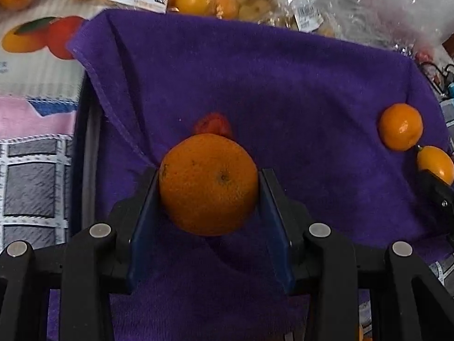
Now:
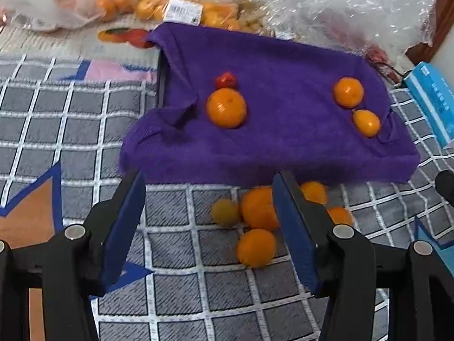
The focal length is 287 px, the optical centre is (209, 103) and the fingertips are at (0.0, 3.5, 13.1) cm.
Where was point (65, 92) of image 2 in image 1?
out of view
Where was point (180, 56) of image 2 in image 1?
[128, 78]
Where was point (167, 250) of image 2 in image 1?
out of view
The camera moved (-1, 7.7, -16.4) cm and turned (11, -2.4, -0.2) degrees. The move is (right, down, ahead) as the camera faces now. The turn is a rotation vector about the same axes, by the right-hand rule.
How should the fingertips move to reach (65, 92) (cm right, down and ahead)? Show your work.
In image 1: out of view, so can't triangulate
Depth by eye ≈ 28.6 cm
Right of the camera ≈ -15.8 cm
Down from the camera ≈ -1.2 cm
From the fingertips = (right, down, depth) - fingertips = (-15.8, -1.2, 28.6) - (0.0, 3.5, 13.1) = (-15.8, -4.7, 15.5) cm
If I closed now, would that point be between the fingertips? no
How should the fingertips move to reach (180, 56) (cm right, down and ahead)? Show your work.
In image 1: (128, 78)
Lens distortion: small
Corrected for the turn = (128, 78) rotated by (-11, 2.4, 0.2) degrees = (141, 133)
Shift in y = 133 - 56 = 77 px
Pixels from centre = 133 - 103 = 30 px
Depth = (focal length × move down - pixels from centre × move ahead) / shift = (287 × 7.7 - 30 × (-16.4)) / 77 = (2209.9 - (-492)) / 77 = 2701.9 / 77 = 35.1 cm
Right of the camera = (x - centre x) × depth / focal length = (180 - 209) × 35.1 / 287 = -3.5 cm
Down from the camera = (y - centre y) × depth / focal length = (56 - 103) × 35.1 / 287 = -5.7 cm
From the fingertips = (right, down, depth) - fingertips = (-3.5, -5.7, 35.1) - (0.0, 3.5, 13.1) = (-3.5, -9.2, 22.0) cm
If I closed now, would that point be between the fingertips? no
